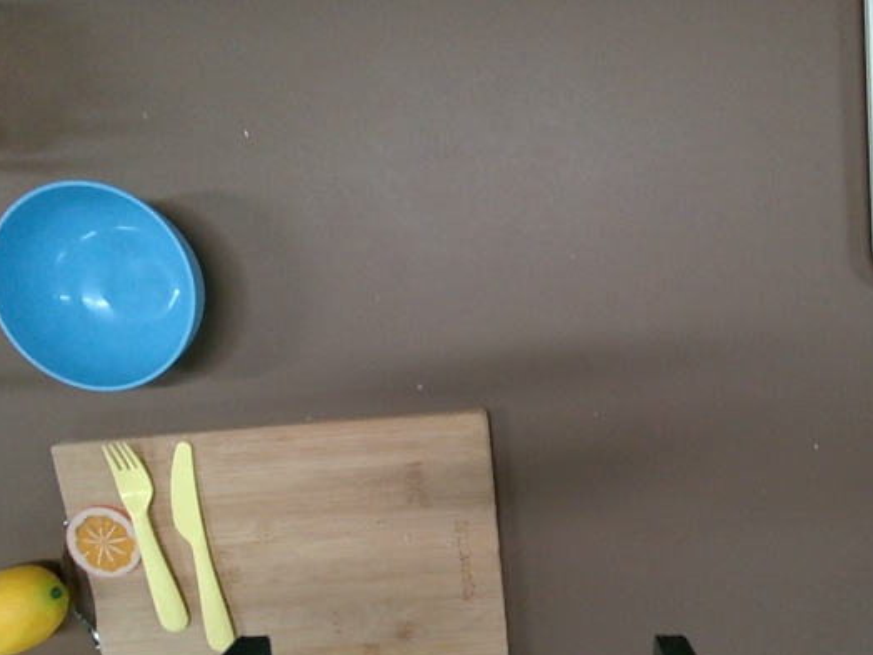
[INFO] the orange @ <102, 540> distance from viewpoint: 49.5 centimetres.
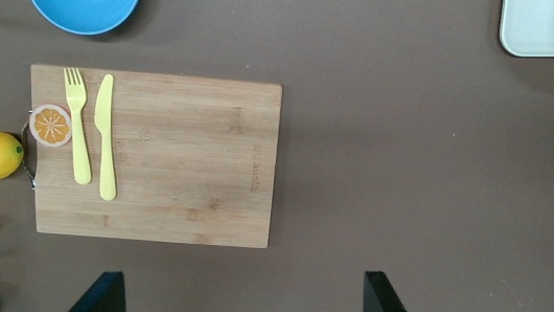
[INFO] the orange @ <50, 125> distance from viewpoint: 53.7 centimetres.
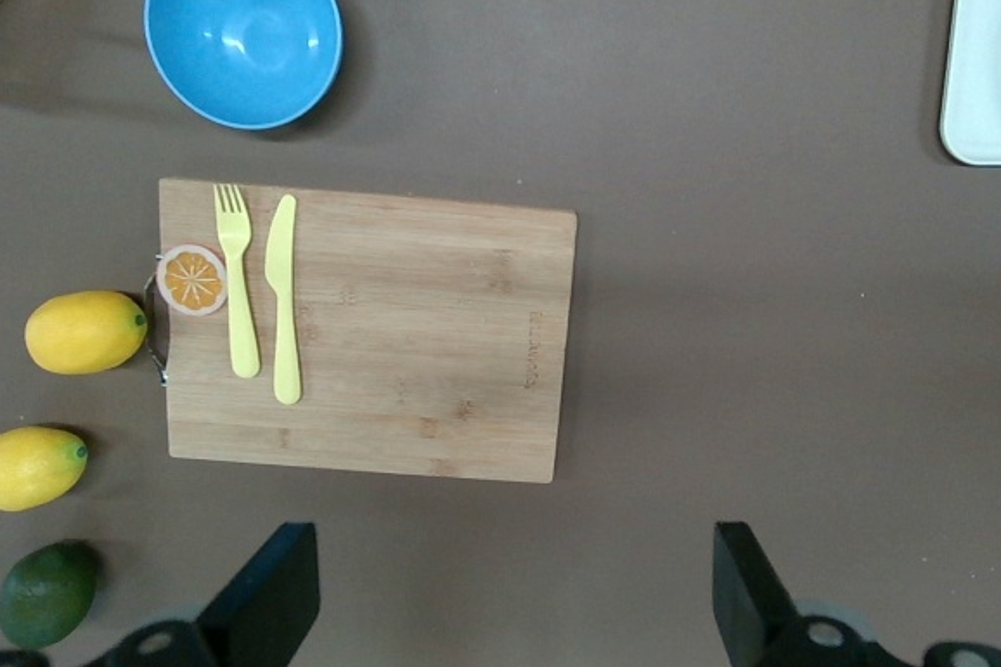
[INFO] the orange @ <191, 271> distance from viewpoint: 53.4 centimetres.
